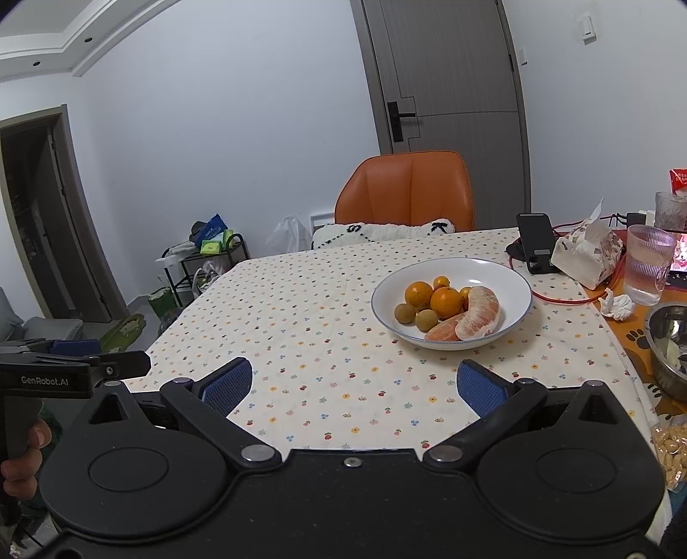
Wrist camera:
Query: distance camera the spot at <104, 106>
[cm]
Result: About 174.3 centimeters.
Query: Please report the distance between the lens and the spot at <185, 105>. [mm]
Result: About 1729 millimeters.
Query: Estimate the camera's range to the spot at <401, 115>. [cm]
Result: About 162.6 centimeters.
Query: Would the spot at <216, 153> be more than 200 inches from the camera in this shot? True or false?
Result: False.
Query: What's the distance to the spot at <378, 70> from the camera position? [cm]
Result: About 151.8 centimeters.
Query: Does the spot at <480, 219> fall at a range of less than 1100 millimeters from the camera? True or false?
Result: False.
